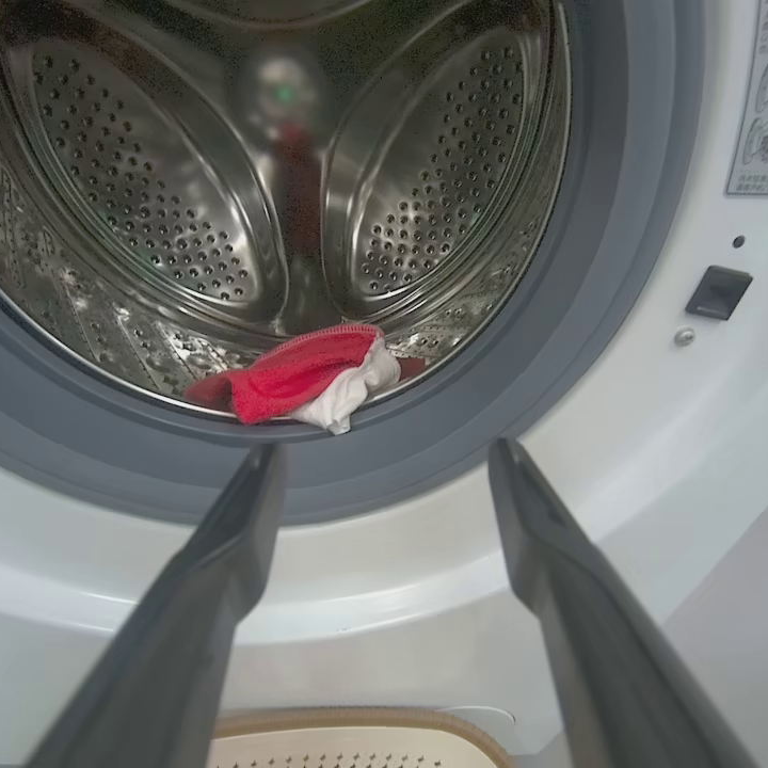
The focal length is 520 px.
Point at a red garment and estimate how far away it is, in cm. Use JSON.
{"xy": [288, 377], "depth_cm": 30.5}
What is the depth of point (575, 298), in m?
0.213
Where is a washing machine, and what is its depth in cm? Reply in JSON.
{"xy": [644, 201], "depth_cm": 18.9}
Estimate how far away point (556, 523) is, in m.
0.082
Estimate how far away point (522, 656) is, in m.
0.350
